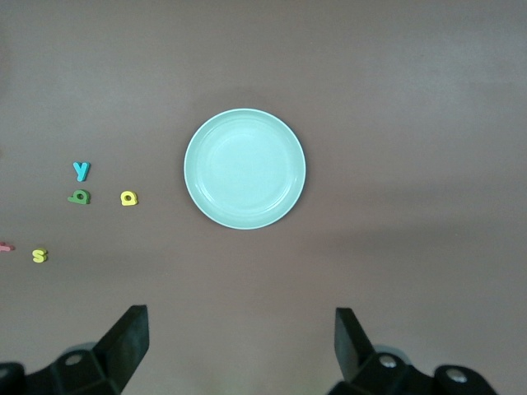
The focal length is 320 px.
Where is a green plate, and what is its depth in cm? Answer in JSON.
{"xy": [244, 169], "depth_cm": 54.1}
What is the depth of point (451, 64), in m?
0.51
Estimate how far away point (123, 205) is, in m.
0.55
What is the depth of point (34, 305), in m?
0.60
